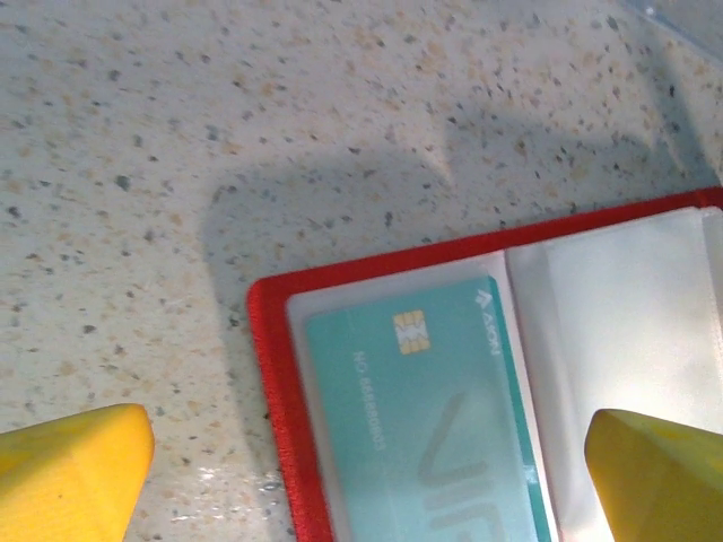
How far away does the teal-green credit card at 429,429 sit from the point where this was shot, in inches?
About 4.7 inches.

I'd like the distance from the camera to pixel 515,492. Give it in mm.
About 122 millimetres.

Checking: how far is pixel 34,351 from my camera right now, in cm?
About 11.4 centimetres.

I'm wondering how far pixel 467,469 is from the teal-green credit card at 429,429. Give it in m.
About 0.016 metres.

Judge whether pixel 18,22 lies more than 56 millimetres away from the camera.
Yes.

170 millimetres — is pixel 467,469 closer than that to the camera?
Yes.

